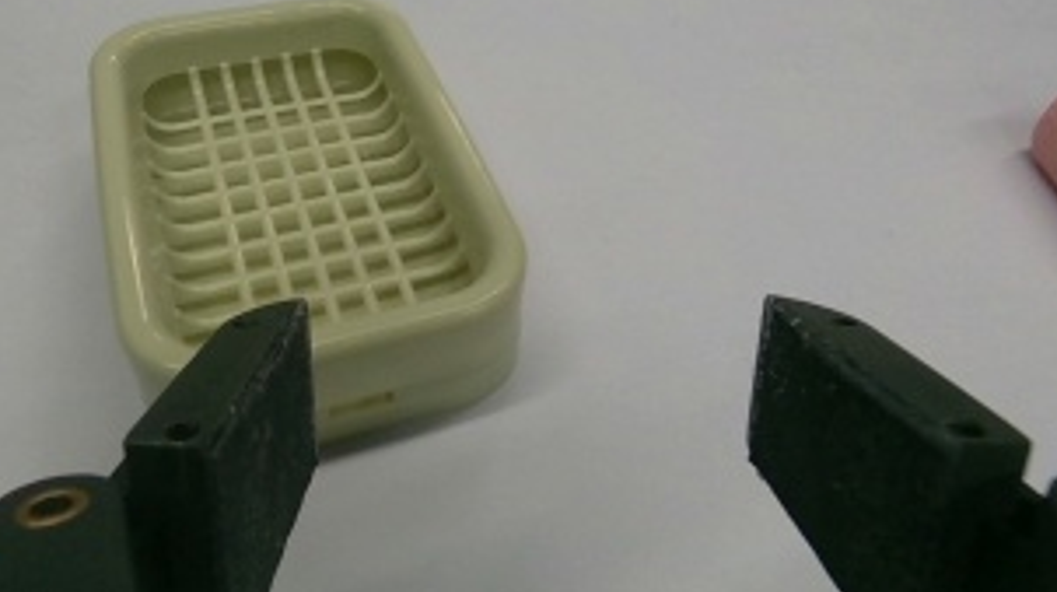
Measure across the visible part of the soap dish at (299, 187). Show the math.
True span ≈ 8.4 cm
Edges: (110, 246), (499, 195)
Span in the image = √((499 - 110)² + (246 - 195)²) = 392 px
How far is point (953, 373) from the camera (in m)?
0.189
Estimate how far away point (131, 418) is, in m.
0.168
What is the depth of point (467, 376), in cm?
16.6
